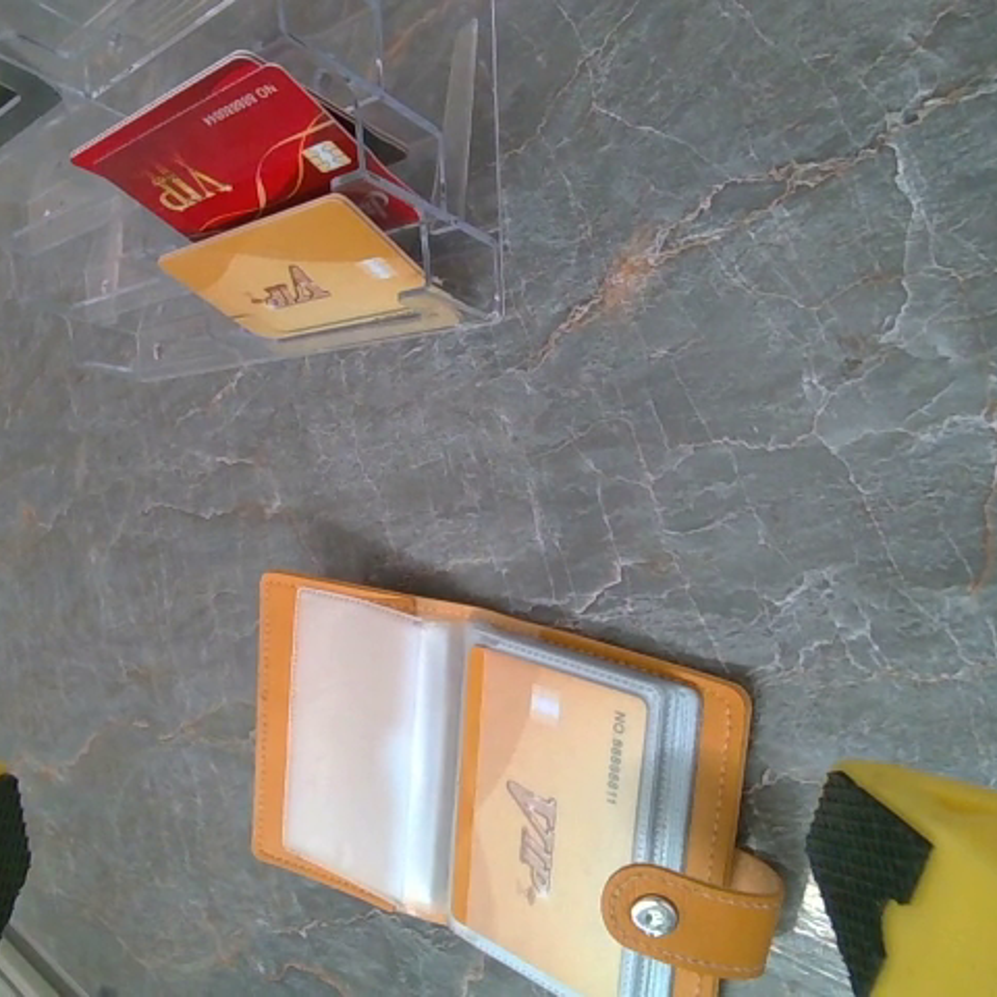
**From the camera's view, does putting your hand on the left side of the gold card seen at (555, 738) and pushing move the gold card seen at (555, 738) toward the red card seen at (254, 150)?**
no

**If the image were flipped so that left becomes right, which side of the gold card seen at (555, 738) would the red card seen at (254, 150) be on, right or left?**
right

